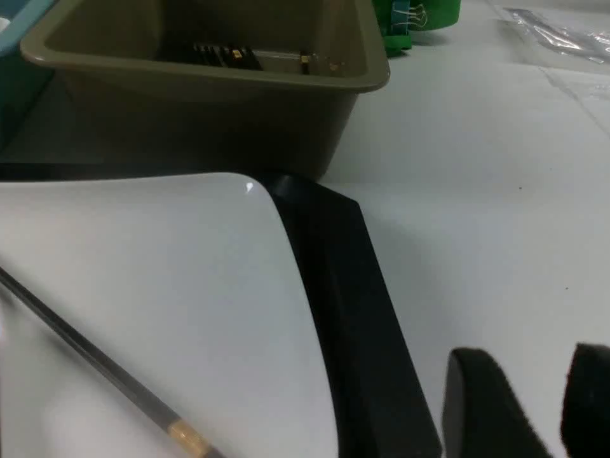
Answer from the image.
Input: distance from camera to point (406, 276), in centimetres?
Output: Estimated at 35.5 centimetres.
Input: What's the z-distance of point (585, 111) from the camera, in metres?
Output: About 0.566 metres.
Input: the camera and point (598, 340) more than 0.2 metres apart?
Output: yes
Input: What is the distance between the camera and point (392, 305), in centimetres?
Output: Somewhere near 30.2 centimetres.
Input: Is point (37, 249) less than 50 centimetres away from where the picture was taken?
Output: yes
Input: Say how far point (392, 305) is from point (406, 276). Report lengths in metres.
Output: The distance is about 0.057 metres.
